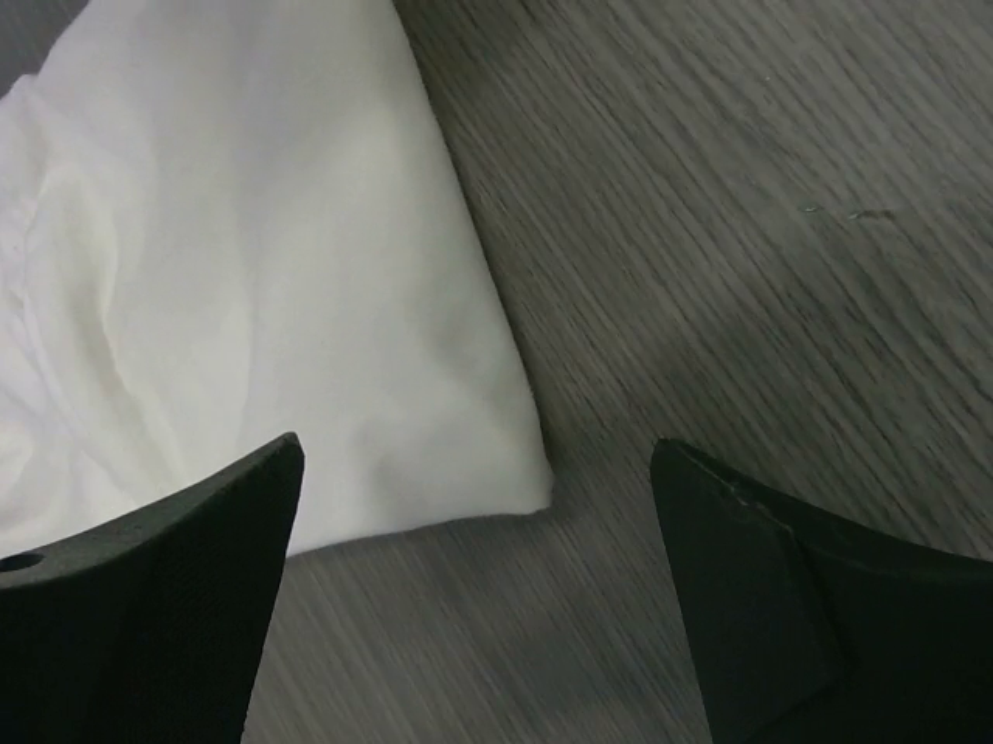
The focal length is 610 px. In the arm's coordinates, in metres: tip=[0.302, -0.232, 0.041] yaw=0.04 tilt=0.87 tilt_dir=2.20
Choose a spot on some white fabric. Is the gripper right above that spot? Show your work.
White fabric: pixel (242, 262)
Going straight down, the gripper lands at: (522, 432)
Error right in the image ≈ -0.098 m
Error up in the image ≈ 0.045 m
Image right, in the arm's axes = (cos(yaw), sin(yaw)) = (cos(0.04), sin(0.04)) = (0.999, 0.040)
Image up, in the arm's axes = (-sin(yaw), cos(yaw)) = (-0.040, 0.999)
Move = error right × image right + error up × image up = -0.098 × (0.999, 0.040) + 0.045 × (-0.040, 0.999) = (-0.100, 0.041) m
New position = tip + move = (0.302, -0.232) + (-0.100, 0.041) = (0.202, -0.191) m
Distance to move = √((-0.100)² + 0.041²) = 0.108 m
Lined up (within 0.02 m)? 0.108 ≥ 0.02, so no
